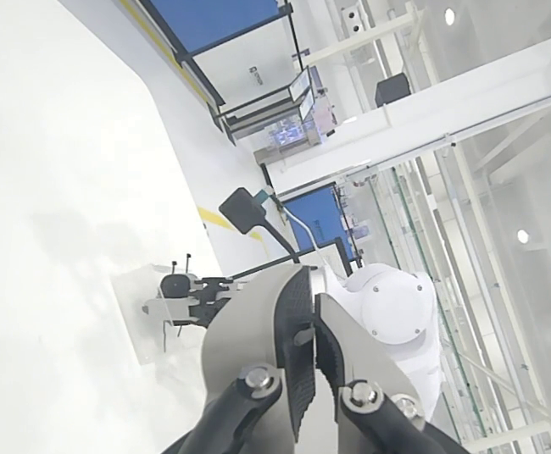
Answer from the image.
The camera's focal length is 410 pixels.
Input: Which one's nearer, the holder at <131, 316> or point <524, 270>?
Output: The holder at <131, 316>
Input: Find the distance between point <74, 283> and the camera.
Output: About 33.4 cm
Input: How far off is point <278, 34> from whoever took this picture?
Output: About 333.4 cm
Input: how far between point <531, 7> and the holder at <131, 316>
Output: About 405.8 cm
